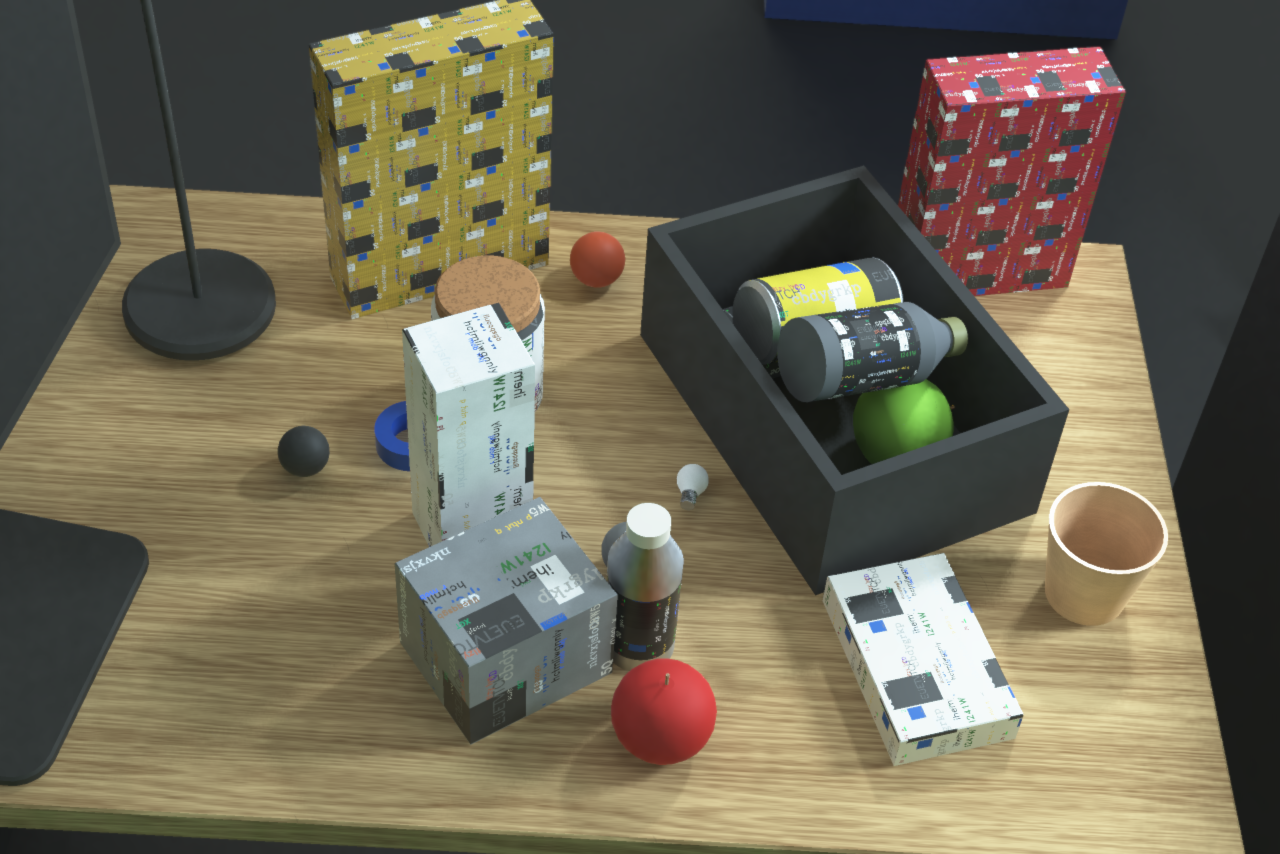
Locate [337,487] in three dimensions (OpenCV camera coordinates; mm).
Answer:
(-234, 47, 1499)

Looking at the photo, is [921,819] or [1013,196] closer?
[921,819]

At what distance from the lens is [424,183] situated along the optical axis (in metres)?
1.551

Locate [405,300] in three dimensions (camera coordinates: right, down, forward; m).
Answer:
(-0.198, -0.107, 1.634)

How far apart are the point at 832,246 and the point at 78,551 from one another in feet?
2.174

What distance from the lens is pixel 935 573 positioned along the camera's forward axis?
1431mm

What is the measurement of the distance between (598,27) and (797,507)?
192.2 cm

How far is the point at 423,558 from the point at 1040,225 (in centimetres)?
62.5

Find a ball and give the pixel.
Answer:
(303,451)

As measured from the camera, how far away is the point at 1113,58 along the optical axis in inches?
126.73

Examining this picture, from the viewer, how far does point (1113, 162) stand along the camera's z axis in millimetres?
3036

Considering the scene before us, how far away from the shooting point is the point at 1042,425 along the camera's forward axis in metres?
1.427

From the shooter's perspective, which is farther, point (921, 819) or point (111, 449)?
point (111, 449)

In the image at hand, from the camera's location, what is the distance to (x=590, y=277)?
1637mm

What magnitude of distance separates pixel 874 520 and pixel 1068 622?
171 mm

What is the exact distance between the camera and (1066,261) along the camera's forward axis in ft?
5.475

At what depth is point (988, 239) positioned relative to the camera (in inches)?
64.21
